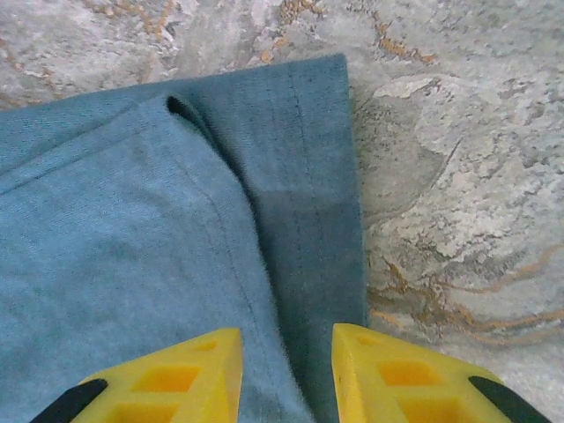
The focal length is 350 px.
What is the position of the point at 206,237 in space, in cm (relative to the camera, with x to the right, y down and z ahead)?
(-2.4, 0.8, 11.0)

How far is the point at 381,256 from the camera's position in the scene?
101 mm

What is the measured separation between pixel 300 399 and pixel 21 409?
0.403 ft

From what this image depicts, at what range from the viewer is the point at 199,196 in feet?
0.351

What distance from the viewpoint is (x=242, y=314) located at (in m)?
0.111

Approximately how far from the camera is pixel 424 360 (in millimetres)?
70

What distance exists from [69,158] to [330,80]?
88mm

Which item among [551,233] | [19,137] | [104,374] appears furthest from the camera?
[19,137]

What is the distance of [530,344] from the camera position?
9.5 centimetres

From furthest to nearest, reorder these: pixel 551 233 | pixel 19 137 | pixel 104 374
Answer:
pixel 19 137
pixel 551 233
pixel 104 374

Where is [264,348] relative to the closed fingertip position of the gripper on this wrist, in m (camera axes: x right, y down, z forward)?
(-0.007, 0.009, 0.018)

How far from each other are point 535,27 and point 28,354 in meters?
0.201

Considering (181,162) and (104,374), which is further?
(181,162)

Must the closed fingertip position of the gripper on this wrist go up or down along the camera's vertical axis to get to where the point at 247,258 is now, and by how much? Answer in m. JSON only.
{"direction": "up", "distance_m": 0.021}

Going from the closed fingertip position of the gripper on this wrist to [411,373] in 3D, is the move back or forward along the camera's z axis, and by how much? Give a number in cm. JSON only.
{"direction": "back", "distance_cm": 2.1}

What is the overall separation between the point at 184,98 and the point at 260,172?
0.032 m

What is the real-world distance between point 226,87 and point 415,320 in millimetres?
89

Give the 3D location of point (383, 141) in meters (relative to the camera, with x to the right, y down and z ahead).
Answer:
(0.028, -0.019, 0.095)

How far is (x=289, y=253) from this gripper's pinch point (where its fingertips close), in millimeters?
26

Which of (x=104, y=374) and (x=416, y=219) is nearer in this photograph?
(x=104, y=374)

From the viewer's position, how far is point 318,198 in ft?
0.327

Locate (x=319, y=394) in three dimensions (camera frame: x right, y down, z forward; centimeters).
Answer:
(1.2, 6.0, 11.2)

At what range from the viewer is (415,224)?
0.319 feet

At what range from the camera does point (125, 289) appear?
122 mm

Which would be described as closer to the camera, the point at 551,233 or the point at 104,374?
the point at 104,374

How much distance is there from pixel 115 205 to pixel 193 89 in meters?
0.047

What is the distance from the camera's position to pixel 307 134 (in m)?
0.096
